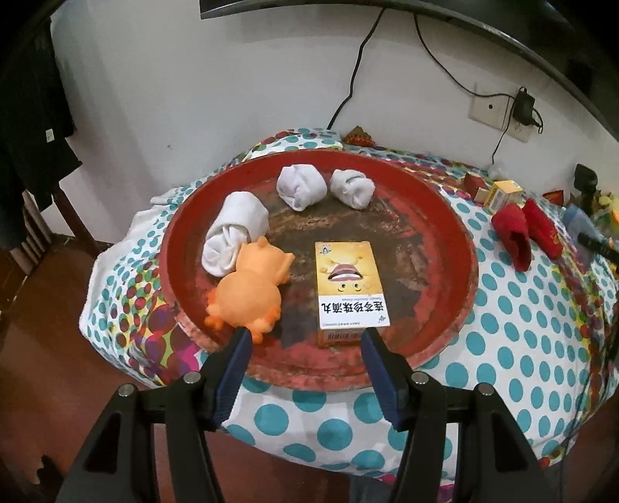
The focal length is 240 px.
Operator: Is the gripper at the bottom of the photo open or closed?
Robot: The gripper is open.
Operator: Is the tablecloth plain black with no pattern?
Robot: No, it is not.
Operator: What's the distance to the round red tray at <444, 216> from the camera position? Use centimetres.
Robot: 24.6cm
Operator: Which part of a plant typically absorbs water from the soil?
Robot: The roots of a plant typically absorb water from the soil.
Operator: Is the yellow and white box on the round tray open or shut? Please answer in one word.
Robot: Shut
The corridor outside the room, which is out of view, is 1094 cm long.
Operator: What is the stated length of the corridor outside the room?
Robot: 1094 cm
